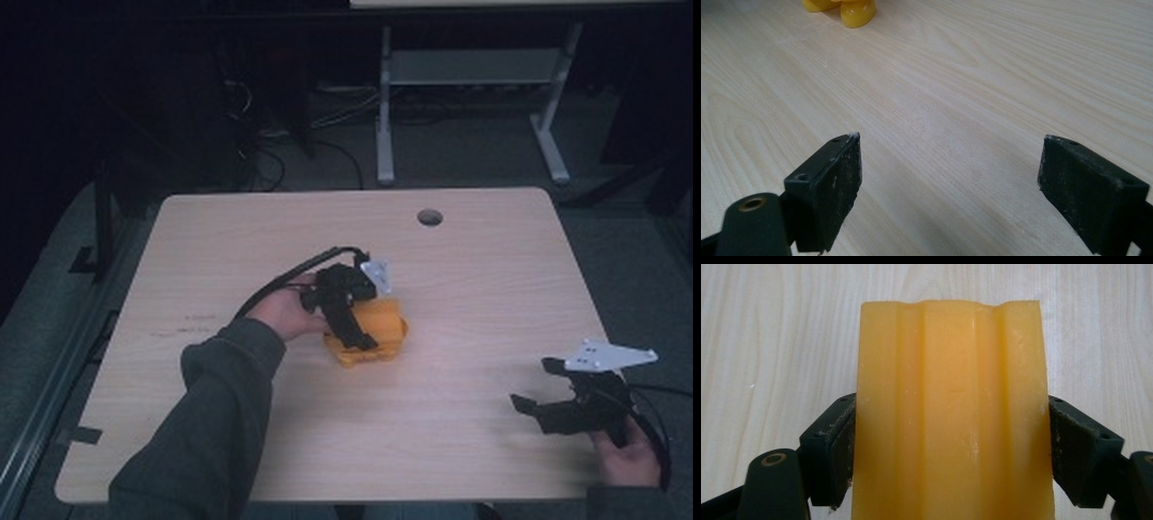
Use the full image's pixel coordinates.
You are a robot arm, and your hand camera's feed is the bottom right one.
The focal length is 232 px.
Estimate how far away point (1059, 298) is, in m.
0.180
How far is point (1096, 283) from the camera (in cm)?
18.1
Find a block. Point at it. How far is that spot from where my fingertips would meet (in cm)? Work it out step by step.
Where the fingertips would meet: pixel (948, 405), depth ≈ 11.2 cm
Block: pixel (951, 396), depth ≈ 7.9 cm
Forward = object depth - fingertip depth = 7.9 - 11.2 = -3.3 cm
Right of the fingertips ≈ -0.2 cm
Down from the fingertips ≈ -0.5 cm
Straight-line distance = sqrt(forward^2 + right^2 + down^2) = sqrt((-3.3)^2 + (-0.2)^2 + (-0.5)^2) = 3.3 cm
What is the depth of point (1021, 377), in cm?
8.1
